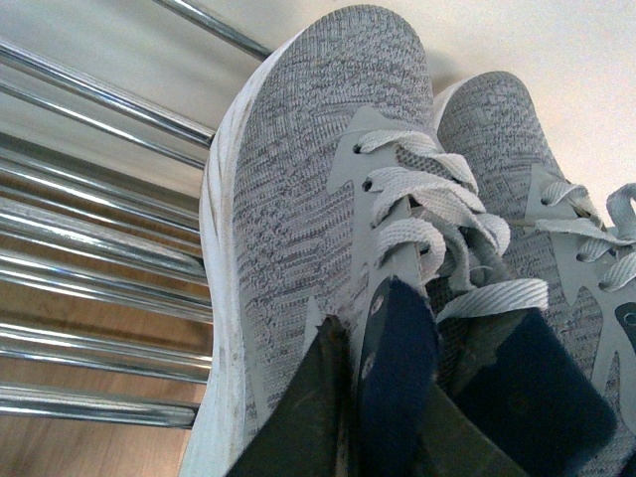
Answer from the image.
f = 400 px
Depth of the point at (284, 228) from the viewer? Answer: About 115 millimetres.
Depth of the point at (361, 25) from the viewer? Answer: About 152 millimetres.
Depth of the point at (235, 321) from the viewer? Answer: About 118 millimetres.
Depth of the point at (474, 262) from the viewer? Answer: About 97 millimetres.
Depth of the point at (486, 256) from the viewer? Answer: About 97 millimetres.
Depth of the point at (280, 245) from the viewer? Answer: About 114 millimetres.
